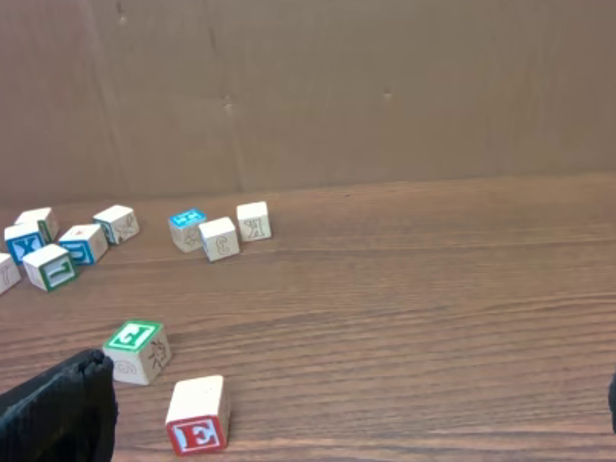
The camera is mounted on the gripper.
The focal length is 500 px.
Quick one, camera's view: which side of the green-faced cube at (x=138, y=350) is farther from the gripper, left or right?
left
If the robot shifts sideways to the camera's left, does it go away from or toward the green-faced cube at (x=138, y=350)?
toward
